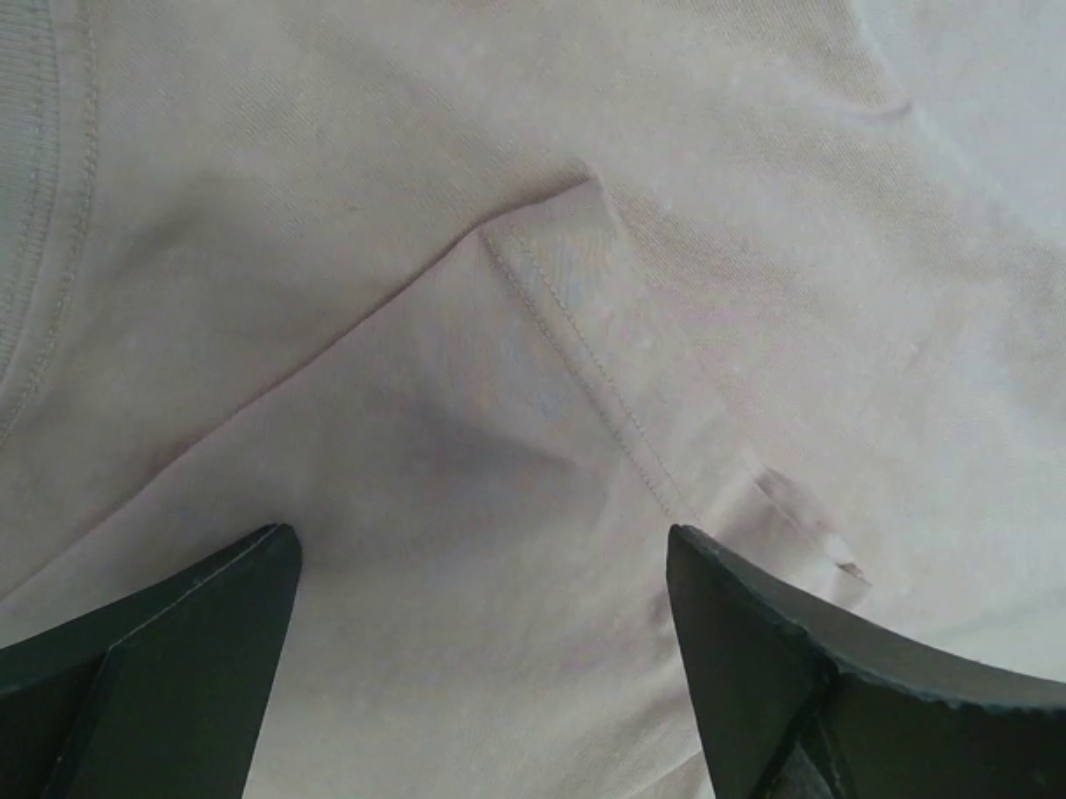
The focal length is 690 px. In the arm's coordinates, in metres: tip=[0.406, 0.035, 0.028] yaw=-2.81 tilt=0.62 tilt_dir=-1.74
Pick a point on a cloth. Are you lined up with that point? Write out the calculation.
Cloth: pixel (479, 293)
Spot straight below the gripper: (460, 511)
Error right in the picture ~ 0.005 m
Error up in the picture ~ 0.050 m
Picture right, in the arm's axes = (cos(yaw), sin(yaw)) = (cos(-2.81), sin(-2.81)) = (-0.946, -0.326)
Picture up, in the arm's axes = (-sin(yaw), cos(yaw)) = (0.326, -0.946)
Move = error right * picture right + error up * picture up = 0.005 * (-0.946, -0.326) + 0.050 * (0.326, -0.946) = (0.012, -0.049) m
New position = tip + move = (0.406, 0.035) + (0.012, -0.049) = (0.418, -0.014) m
Distance to move = sqrt(0.012**2 + (-0.049)**2) = 0.050 m
Lined up (within 0.02 m)? 0.050 >= 0.02, so no
